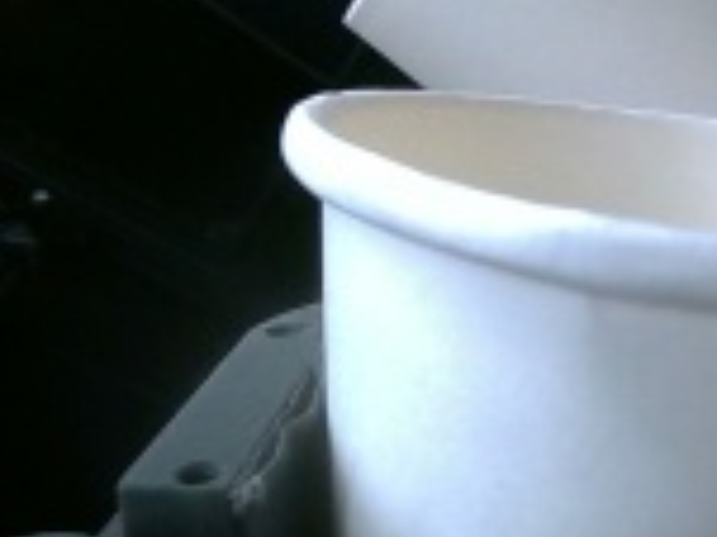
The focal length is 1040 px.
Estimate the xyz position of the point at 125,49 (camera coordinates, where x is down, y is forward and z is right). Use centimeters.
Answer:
(-26.4, 136.4, -27.1)

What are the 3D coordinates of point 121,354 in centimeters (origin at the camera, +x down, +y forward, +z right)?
(11.2, 142.6, -29.3)

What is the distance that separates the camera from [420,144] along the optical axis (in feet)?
0.305

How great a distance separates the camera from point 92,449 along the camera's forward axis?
1.346 meters

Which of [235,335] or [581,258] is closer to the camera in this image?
[581,258]

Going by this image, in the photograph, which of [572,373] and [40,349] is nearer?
[572,373]

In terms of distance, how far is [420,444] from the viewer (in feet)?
0.207

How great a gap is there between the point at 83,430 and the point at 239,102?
17.68 inches

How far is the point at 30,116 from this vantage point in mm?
1393

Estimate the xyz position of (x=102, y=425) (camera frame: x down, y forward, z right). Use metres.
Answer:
(0.195, 1.367, -0.305)

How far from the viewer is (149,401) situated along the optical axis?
1413 mm

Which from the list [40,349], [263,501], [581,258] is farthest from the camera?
[40,349]

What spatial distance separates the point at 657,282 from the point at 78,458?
1.347 m

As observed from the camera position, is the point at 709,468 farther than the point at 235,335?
No

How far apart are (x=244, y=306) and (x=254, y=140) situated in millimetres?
226

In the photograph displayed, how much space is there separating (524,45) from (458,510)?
156 millimetres

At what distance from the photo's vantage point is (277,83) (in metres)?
1.384

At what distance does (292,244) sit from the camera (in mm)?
1480

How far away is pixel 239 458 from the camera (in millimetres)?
72

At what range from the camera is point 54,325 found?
139.8 cm

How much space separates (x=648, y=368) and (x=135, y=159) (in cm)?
140.9

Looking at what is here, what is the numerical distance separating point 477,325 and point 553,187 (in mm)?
46

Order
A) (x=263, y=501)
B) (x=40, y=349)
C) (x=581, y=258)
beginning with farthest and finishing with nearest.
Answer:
(x=40, y=349) → (x=263, y=501) → (x=581, y=258)
